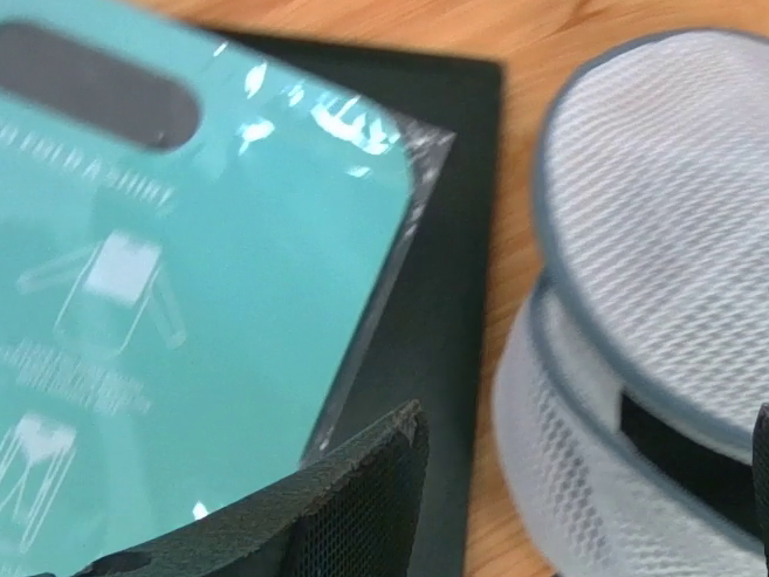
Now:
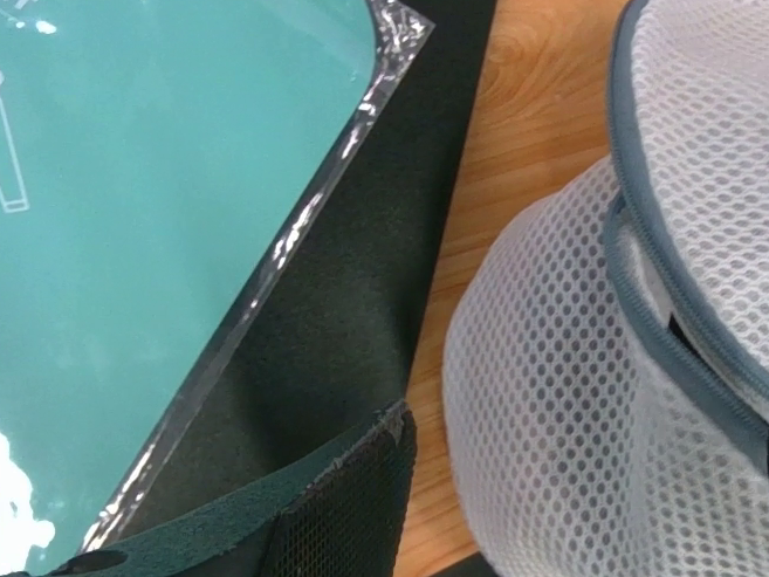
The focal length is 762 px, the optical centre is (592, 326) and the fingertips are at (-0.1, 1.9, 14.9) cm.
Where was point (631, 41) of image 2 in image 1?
[553, 131]
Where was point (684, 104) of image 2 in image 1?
[598, 173]
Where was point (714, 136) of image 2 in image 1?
[625, 194]
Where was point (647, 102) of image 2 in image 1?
[564, 180]
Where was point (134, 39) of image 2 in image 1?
[237, 205]
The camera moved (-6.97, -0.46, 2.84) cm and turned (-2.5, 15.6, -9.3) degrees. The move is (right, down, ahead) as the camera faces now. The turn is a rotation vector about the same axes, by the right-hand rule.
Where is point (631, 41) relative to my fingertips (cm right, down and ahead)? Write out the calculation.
Same point in image 1: (553, 131)
Lens distortion: small
Without the rotation = (553, 131) rotated by (2.5, -15.6, 9.3) degrees = (373, 63)
Disparity in x = 373 - 631 = -258 px
Pixels from centre = 373 - 592 = -219 px
Depth = (focal length × move right - pixels from centre × move ahead) / disparity = (762 × (-6.97) - (-219) × 2.84) / (-258) = (-5311.14 - (-621.96)) / (-258) = -4689.18 / (-258) = 18.2 cm
Right of the camera = (x - centre x) × depth / focal length = (631 - 592) × 18.2 / 762 = 0.9 cm
Down from the camera = (y - centre y) × depth / focal length = (41 - 326) × 18.2 / 762 = -6.8 cm
Offset = (right, down, depth) - fingertips = (0.9, -6.8, 18.2) - (-0.1, 1.9, 14.9) = (1.0, -8.7, 3.3) cm
Would the fingertips close on that exact spot? no
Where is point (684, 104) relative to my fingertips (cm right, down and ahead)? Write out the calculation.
Same point in image 1: (598, 173)
Lens distortion: small
Without the rotation = (598, 173) rotated by (2.5, -15.6, 9.3) degrees = (415, 118)
Disparity in x = 415 - 684 = -269 px
Pixels from centre = 415 - 592 = -177 px
Depth = (focal length × move right - pixels from centre × move ahead) / disparity = (762 × (-6.97) - (-177) × 2.84) / (-269) = (-5311.14 - (-502.68)) / (-269) = -4808.46 / (-269) = 17.9 cm
Right of the camera = (x - centre x) × depth / focal length = (684 - 592) × 17.9 / 762 = 2.2 cm
Down from the camera = (y - centre y) × depth / focal length = (104 - 326) × 17.9 / 762 = -5.2 cm
Offset = (right, down, depth) - fingertips = (2.2, -5.2, 17.9) - (-0.1, 1.9, 14.9) = (2.3, -7.1, 3.0) cm
Would the fingertips close on that exact spot? no
